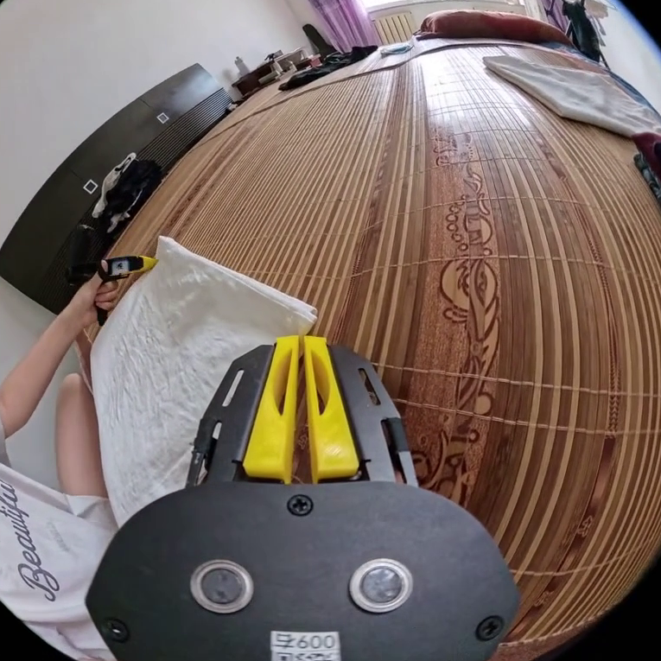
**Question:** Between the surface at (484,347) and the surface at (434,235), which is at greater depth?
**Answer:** surface at (434,235)

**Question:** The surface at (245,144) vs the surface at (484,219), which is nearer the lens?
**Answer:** surface at (484,219)

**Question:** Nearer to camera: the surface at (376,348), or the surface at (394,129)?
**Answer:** surface at (376,348)

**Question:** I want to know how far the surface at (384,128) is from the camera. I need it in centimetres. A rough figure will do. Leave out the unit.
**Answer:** 35

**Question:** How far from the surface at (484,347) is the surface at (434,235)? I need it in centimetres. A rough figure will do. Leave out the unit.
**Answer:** 12

